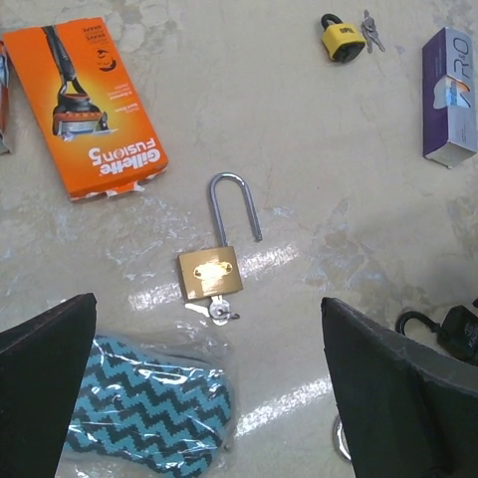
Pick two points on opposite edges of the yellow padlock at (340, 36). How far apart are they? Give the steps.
Physical size ~ 4.6 cm
Edges: (324, 44), (356, 29)
Size in the image = sqrt((356 - 324)**2 + (44 - 29)**2) = 35 px
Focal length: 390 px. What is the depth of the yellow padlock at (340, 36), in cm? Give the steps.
Distance = focal length * physical size / size in the image = 390 * 4.6 / 35 = 51.3 cm
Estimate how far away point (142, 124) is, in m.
0.38
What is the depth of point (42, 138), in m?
0.38
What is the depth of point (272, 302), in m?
0.40
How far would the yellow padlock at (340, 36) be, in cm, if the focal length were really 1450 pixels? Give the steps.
Distance = focal length * physical size / size in the image = 1450 * 4.6 / 35 = 190.6 cm
